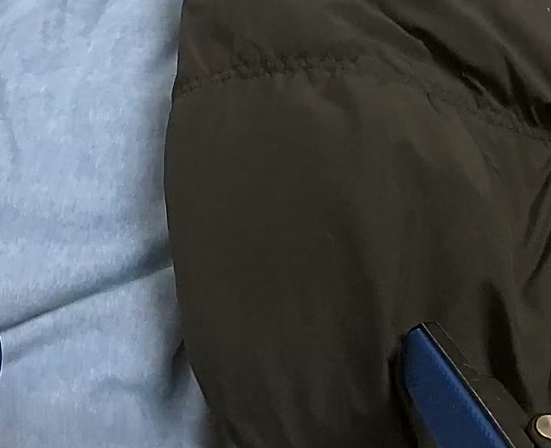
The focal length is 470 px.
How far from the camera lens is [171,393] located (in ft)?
0.593

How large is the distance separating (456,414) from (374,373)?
36 mm

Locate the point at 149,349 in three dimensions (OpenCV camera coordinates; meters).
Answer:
(-0.051, 0.052, 0.184)

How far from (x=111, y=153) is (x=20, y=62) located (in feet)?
0.256

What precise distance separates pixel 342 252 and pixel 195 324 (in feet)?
0.188

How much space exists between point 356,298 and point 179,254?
0.066 m

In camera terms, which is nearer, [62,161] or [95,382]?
[95,382]

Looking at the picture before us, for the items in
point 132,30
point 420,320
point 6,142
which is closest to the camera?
point 420,320

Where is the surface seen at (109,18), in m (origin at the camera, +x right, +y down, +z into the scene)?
(-0.093, -0.118, 0.240)

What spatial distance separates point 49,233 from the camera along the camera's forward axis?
0.619 feet

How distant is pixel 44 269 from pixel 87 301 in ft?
0.077

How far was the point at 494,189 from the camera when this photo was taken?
0.430 ft

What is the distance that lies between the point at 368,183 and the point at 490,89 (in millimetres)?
66

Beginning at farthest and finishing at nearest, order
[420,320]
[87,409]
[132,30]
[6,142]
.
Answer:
[132,30] > [6,142] > [87,409] > [420,320]

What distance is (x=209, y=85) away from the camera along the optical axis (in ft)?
0.508

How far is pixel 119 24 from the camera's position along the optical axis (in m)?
0.241

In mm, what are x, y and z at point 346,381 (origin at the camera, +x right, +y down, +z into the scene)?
(20, 43, 124)

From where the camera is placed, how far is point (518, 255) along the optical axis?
13.1 centimetres

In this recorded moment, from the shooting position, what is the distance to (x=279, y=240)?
5.28 inches

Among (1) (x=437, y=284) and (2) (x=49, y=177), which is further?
(2) (x=49, y=177)

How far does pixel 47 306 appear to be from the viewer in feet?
0.586

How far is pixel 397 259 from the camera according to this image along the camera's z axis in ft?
0.402

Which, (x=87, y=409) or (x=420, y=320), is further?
(x=87, y=409)
